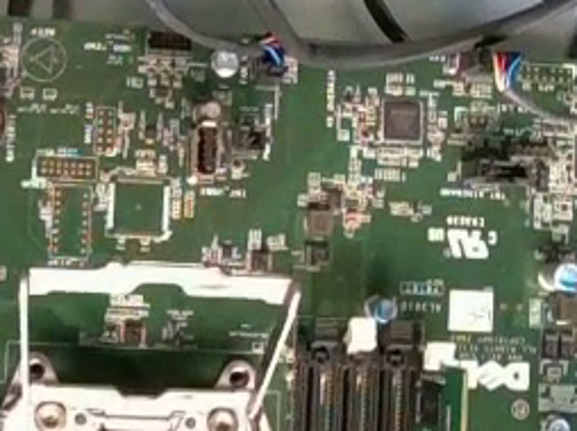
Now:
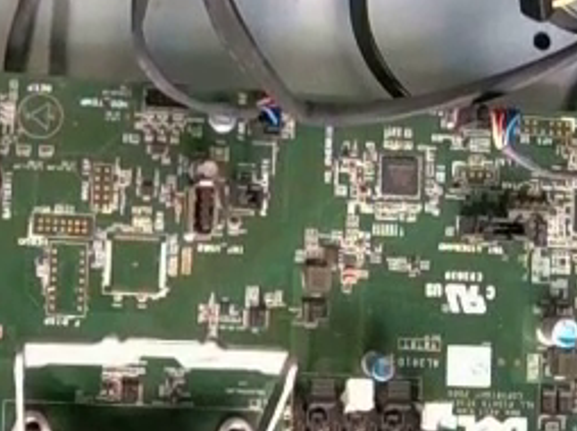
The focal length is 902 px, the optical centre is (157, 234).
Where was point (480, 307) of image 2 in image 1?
[482, 252]
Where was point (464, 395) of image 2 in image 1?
[466, 340]
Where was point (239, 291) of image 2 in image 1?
[242, 234]
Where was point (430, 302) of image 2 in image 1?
[432, 247]
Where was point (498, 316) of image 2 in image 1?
[500, 261]
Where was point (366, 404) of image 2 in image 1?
[369, 344]
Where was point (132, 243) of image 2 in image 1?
[136, 186]
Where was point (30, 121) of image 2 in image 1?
[34, 64]
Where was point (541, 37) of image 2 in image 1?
out of view
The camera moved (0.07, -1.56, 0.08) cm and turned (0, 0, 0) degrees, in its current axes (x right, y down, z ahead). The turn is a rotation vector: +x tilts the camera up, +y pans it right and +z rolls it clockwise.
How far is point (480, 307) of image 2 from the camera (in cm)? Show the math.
Same point in image 1: (482, 252)
Lens distortion: small
Corrected for the turn = (482, 252) rotated by (0, 0, 0) degrees = (482, 252)
Disparity in y = 252 - 307 = -55 px
Pixels from centre = 252 - 234 = 18 px
Depth = (focal length * move down - pixels from centre * move ahead) / disparity = (902 * (-1.56) - 18 * 0.08) / (-55) = (-1407.12 - 1.44) / (-55) = -1408.56 / (-55) = 25.6 cm
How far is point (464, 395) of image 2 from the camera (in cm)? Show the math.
Same point in image 1: (466, 340)
Lens distortion: small
Corrected for the turn = (466, 340) rotated by (0, 0, 0) degrees = (466, 340)
Disparity in y = 340 - 395 = -55 px
Pixels from centre = 340 - 234 = 106 px
Depth = (focal length * move down - pixels from centre * move ahead) / disparity = (902 * (-1.56) - 106 * 0.08) / (-55) = (-1407.12 - 8.48) / (-55) = -1415.6 / (-55) = 25.7 cm
